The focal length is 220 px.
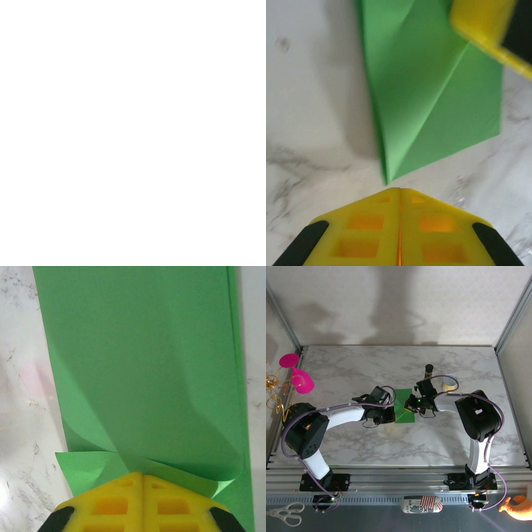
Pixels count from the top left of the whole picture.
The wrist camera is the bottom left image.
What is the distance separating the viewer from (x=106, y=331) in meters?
0.090

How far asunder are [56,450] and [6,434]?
94 mm

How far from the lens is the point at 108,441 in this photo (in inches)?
4.12

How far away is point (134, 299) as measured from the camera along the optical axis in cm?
7.7

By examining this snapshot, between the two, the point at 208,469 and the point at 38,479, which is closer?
the point at 208,469

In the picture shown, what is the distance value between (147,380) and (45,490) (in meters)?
0.144

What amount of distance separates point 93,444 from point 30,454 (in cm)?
9.2

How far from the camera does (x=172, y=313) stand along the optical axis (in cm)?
6.8

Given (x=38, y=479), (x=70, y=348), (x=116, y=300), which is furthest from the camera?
(x=38, y=479)

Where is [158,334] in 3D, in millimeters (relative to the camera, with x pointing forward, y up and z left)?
(73, 22, -9)

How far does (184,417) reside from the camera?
73mm

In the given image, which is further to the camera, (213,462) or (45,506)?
(45,506)

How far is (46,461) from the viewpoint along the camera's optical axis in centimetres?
16.0

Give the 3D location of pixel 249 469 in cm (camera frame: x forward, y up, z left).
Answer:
(6.1, -2.0, -3.4)

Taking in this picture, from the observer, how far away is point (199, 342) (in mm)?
64

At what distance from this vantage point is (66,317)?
0.108 m

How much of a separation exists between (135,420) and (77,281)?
0.066m
